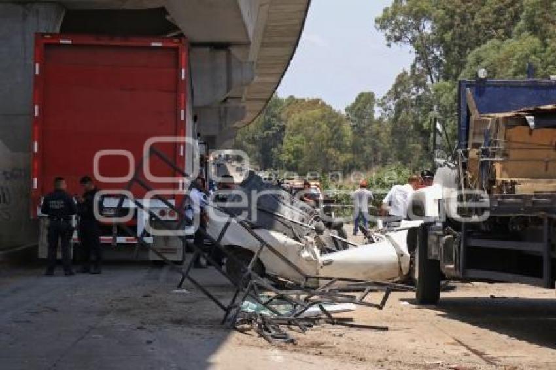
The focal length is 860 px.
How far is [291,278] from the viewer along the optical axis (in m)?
11.9

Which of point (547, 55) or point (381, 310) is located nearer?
point (381, 310)

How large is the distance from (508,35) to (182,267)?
3828 cm

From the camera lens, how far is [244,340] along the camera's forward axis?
8156mm

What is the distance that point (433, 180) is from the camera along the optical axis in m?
11.6

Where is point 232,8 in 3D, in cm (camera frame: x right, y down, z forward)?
(-104, -404, 1961)

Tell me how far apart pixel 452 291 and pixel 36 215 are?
23.1 feet

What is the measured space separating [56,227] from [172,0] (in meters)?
7.59

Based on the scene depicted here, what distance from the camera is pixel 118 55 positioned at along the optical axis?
14969 millimetres

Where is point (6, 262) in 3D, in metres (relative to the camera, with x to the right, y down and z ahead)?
(-4.68, 1.34, 14.79)

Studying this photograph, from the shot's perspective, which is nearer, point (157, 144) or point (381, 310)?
point (381, 310)

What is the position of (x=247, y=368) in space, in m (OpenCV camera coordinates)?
(-0.25, 1.51, 7.03)

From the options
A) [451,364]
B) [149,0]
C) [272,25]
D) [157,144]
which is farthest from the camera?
[272,25]

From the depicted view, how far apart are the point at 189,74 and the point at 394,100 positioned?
54.4 metres

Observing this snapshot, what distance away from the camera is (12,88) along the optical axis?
57.6ft

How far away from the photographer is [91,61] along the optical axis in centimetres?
1486

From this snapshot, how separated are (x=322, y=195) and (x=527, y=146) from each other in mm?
20355

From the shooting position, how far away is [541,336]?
888 cm

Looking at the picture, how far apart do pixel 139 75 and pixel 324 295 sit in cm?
688

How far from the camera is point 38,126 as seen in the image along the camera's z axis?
47.9 feet

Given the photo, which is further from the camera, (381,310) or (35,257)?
(35,257)

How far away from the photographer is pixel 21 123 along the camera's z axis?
1758cm

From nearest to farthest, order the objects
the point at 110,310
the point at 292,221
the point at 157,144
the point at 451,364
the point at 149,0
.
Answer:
the point at 451,364 < the point at 110,310 < the point at 292,221 < the point at 157,144 < the point at 149,0
